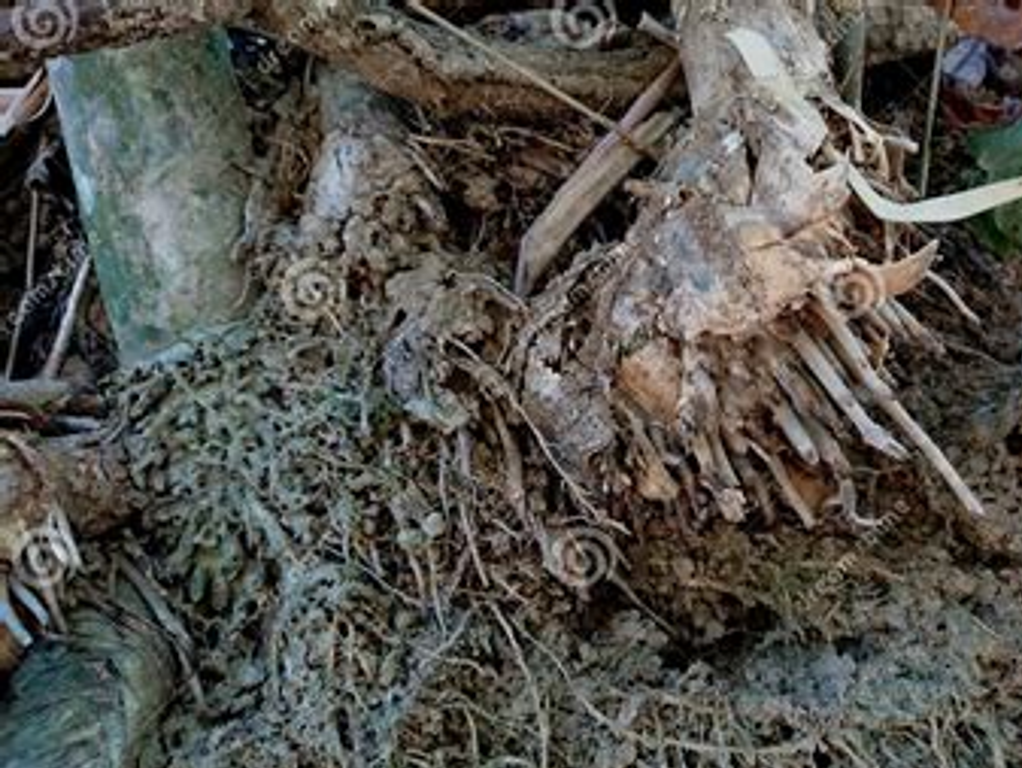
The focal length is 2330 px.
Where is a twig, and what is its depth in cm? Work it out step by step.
Pixel: (68, 323)
Opposite edges: (47, 377), (89, 259)
Size in the image = sqrt((89 - 47)**2 + (377 - 259)**2) = 125 px
Physical size ~ 5.8 cm
Depth = focal length * physical size / size in the image = 2330 * 5.8 / 125 = 108.1 cm
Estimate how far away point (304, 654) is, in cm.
90.5
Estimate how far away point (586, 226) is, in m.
0.993
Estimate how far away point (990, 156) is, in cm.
103.4
